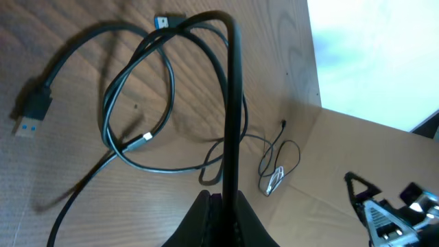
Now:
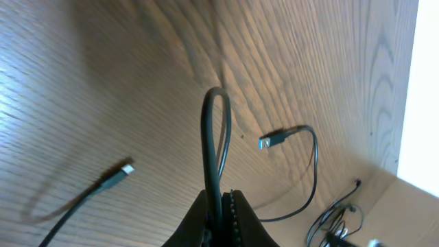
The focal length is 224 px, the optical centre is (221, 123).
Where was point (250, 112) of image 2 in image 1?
[134, 77]
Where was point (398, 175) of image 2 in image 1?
[322, 106]
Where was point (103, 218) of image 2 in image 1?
out of view
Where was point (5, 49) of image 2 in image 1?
out of view
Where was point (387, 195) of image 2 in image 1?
[316, 126]
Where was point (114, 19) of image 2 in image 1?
out of view
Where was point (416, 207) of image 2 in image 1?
[338, 129]
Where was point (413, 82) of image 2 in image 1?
[313, 17]
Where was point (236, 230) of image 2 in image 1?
on the gripper
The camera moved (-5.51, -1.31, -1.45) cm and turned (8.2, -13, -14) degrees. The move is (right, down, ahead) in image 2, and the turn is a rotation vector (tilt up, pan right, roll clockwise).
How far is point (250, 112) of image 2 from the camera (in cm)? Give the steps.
Match in image 1: (134, 77)
Lens distortion: small
Corrected for the turn = (134, 77) rotated by (-8.2, 13, 14) degrees = (198, 99)
Disparity in x = 198 - 250 = -52 px
Pixels from centre = 198 - 221 = -23 px
Depth = (focal length × move right - pixels from centre × move ahead) / disparity = (224 × (-5.51) - (-23) × (-1.45)) / (-52) = (-1234.24 - 33.35) / (-52) = -1267.59 / (-52) = 24.4 cm
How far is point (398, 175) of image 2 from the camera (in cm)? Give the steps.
Match in image 1: (322, 106)
Lens distortion: small
Corrected for the turn = (322, 106) rotated by (-8.2, 13, 14) degrees = (389, 174)
Disparity in x = 389 - 398 = -9 px, too small to triangulate
Estimated depth ≈ 94.1 cm
